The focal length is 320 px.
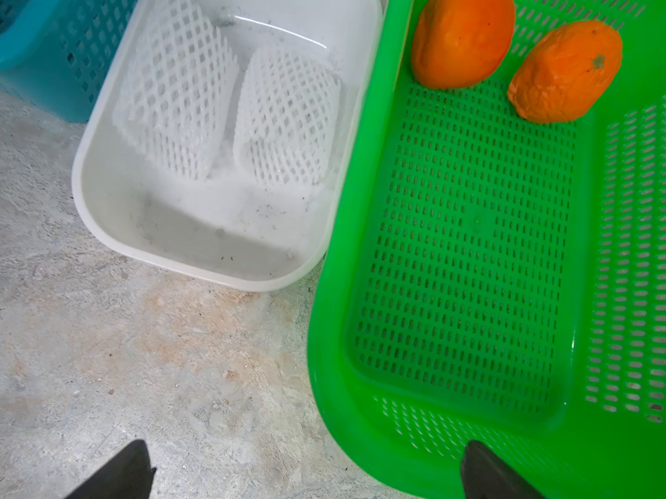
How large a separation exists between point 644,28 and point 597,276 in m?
0.190

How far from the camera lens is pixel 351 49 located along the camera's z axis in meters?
0.284

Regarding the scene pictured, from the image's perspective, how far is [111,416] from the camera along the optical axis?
0.684 ft

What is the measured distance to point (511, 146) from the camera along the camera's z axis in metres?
0.324

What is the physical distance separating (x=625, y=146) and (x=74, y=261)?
0.475 m

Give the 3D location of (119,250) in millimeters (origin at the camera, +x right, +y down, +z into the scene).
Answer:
(-127, 1, 176)

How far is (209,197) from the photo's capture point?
0.260 m

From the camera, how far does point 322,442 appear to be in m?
0.235

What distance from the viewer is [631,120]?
31.9cm

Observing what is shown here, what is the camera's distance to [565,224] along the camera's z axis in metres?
0.315

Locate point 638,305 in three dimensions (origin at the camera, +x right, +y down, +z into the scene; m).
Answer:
(0.227, 0.041, 0.261)

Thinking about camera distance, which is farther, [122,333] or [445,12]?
[445,12]

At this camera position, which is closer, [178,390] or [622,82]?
[178,390]

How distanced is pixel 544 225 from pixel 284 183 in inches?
9.37

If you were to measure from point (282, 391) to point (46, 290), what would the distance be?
0.640 feet

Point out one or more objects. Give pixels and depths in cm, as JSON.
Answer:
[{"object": "tub", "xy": [181, 234], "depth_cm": 24.8}]

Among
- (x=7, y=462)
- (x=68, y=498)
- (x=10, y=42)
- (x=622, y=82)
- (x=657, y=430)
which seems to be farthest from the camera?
(x=622, y=82)

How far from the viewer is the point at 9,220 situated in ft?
0.733
